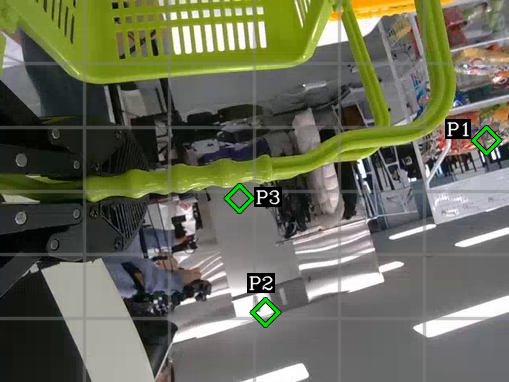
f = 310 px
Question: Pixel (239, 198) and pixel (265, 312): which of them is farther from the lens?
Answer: From the camera's viewpoint, the farther of pixel (239, 198) and pixel (265, 312) is pixel (239, 198).

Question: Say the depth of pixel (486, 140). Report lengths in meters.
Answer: Pixel (486, 140) lies at roughly 1.7 m from the camera.

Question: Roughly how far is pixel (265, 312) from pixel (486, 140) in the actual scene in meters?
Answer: The distance separating pixel (265, 312) and pixel (486, 140) is roughly 3.0 m.

